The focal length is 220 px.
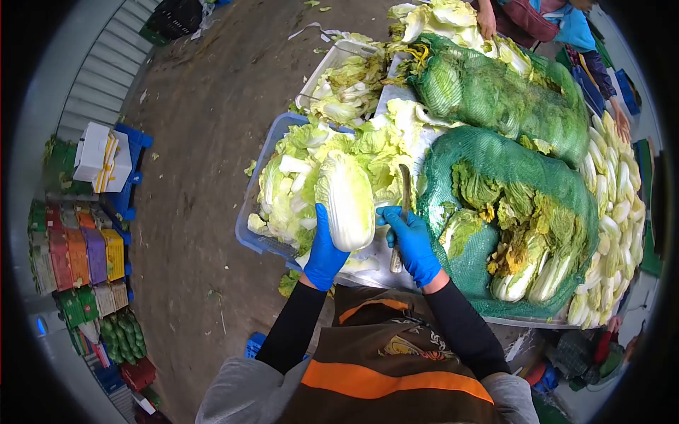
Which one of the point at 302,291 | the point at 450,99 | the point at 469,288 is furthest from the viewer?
the point at 469,288

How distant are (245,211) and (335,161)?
2.053 feet

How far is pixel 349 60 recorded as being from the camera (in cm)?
119.7

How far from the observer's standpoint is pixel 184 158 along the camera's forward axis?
1.45 meters

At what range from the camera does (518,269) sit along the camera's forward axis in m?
0.43

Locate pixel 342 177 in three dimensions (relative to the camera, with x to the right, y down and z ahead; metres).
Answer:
(0.008, -0.048, 0.375)

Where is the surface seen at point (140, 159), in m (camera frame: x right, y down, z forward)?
(-2.019, -0.471, 1.474)

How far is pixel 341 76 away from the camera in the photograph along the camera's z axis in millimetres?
1143

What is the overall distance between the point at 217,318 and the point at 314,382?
174.5cm

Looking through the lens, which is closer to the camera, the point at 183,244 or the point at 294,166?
the point at 294,166

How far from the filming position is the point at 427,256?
0.32 metres

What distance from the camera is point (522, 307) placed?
0.37m

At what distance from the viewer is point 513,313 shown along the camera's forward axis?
1.240ft

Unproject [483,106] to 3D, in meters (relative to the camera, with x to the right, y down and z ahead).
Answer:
(0.369, -0.251, 0.416)

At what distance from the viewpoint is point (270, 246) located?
35.93 inches

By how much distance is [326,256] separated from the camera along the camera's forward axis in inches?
14.78

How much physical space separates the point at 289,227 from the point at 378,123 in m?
0.50

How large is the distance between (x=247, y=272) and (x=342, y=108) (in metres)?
1.23

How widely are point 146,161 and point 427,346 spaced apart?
248.7cm

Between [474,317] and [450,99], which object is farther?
[450,99]

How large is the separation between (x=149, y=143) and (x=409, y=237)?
248.8 centimetres

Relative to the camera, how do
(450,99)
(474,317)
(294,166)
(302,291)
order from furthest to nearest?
(294,166) → (450,99) → (302,291) → (474,317)
